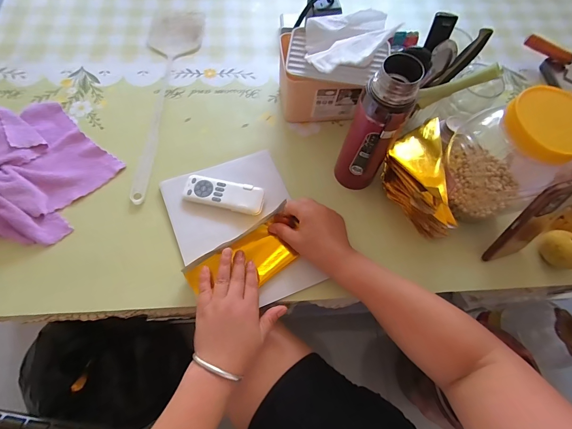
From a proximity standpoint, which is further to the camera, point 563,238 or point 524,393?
point 563,238

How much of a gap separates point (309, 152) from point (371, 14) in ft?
0.782

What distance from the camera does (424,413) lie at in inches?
25.43

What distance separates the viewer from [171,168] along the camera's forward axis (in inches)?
20.64

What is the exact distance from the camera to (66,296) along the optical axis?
16.96 inches

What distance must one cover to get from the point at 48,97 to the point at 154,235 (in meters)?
0.357

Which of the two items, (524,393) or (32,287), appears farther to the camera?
(32,287)

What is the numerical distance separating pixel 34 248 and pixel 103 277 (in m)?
0.115

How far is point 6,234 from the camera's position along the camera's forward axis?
0.450 meters

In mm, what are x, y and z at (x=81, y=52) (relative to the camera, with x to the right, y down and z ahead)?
(-410, -325, 631)

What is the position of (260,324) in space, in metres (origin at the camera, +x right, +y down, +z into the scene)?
(-0.034, 0.144, 0.396)

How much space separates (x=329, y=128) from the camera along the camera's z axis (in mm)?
580

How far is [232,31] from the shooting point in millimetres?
673

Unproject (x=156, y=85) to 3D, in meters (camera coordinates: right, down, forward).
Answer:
(-0.249, -0.247, 0.601)

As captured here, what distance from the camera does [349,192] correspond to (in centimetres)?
53.0

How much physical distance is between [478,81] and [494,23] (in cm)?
41.7

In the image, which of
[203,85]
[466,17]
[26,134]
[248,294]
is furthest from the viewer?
[466,17]

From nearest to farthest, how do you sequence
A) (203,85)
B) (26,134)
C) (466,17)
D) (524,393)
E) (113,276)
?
(524,393) → (113,276) → (26,134) → (203,85) → (466,17)

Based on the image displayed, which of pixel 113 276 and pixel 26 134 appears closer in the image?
pixel 113 276

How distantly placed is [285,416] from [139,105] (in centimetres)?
59.4

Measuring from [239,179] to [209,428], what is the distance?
13.57 inches

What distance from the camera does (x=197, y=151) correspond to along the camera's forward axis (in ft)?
1.798

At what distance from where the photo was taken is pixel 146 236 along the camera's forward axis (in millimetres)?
479
